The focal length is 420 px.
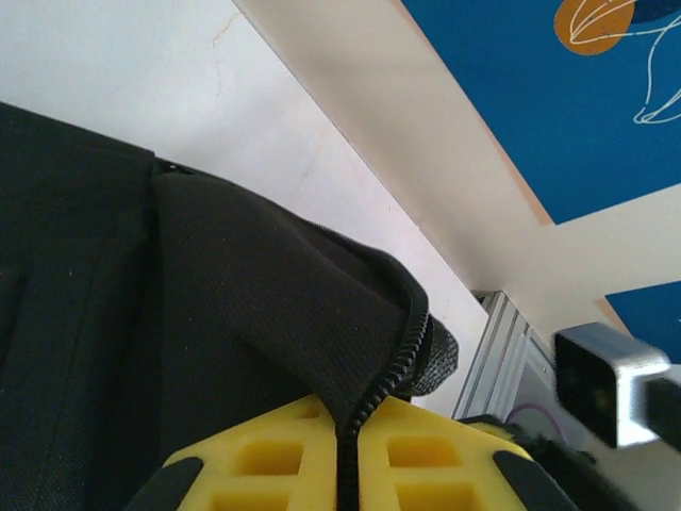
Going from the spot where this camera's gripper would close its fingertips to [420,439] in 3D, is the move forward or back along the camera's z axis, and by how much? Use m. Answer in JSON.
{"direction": "back", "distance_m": 0.022}

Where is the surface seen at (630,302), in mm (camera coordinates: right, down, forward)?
(376, 65, 540)

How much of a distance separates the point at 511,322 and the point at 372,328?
1.947 ft

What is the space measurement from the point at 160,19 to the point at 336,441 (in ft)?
1.512

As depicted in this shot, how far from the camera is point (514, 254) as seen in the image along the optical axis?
58.5 cm

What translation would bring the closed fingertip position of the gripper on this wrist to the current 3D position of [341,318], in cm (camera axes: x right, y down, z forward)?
(-0.2, -2.0, 0.3)

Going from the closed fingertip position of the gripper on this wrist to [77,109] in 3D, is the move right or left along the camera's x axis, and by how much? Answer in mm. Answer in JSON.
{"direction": "left", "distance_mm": 216}

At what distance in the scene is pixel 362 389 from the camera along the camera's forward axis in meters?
0.078

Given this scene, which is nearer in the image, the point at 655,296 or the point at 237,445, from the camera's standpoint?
the point at 237,445

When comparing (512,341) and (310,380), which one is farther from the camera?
(512,341)

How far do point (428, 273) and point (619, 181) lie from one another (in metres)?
0.236

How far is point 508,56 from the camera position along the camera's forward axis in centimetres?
43.1

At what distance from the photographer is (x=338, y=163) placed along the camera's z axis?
49.8 cm

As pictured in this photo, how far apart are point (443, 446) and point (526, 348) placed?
2.055ft

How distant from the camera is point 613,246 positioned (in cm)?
50.4

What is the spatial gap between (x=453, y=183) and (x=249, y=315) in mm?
494

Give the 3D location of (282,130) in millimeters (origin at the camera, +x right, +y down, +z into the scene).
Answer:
(-65, -135, 460)

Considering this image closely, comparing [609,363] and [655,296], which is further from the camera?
[655,296]

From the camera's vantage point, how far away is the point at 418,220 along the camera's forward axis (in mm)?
617

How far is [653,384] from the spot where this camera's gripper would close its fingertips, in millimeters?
135

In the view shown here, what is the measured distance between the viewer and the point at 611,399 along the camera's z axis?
0.166 metres

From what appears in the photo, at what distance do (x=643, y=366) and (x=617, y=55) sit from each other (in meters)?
0.351

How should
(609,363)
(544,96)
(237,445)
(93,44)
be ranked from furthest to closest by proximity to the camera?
1. (544,96)
2. (93,44)
3. (609,363)
4. (237,445)

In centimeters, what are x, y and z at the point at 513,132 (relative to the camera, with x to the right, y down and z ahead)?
(19.7, -13.8, 47.7)

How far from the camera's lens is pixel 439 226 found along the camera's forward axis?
0.616 meters

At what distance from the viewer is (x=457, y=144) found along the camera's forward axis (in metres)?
0.520

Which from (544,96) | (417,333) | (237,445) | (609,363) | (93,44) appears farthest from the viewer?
(544,96)
